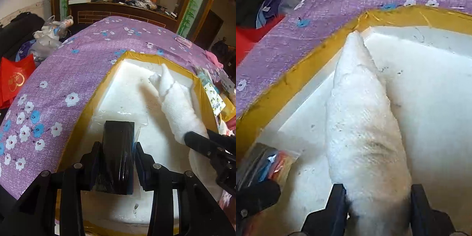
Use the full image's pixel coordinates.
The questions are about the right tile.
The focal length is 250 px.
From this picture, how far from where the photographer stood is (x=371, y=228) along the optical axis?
99 mm

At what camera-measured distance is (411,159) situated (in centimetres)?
16.8

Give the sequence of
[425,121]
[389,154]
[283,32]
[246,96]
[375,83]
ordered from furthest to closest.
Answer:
1. [283,32]
2. [246,96]
3. [425,121]
4. [375,83]
5. [389,154]

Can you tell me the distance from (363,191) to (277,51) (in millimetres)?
271

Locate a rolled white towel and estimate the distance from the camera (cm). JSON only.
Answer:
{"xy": [364, 128], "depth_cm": 12.5}

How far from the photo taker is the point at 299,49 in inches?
12.06

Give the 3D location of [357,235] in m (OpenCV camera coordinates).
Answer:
(0.001, 0.050, 0.099)

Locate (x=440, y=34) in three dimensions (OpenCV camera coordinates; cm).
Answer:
(7.7, -7.6, 20.8)

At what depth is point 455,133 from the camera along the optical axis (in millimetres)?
168

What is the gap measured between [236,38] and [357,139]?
2.566ft

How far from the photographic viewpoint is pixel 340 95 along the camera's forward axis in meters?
0.138

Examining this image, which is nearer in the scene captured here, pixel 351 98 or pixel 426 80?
pixel 351 98

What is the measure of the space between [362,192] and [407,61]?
0.155m

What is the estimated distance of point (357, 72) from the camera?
14.2 cm

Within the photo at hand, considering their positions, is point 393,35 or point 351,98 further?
point 393,35

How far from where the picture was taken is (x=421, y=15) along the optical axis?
8.21 inches

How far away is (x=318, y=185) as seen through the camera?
0.582 feet

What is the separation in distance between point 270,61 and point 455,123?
0.799 ft
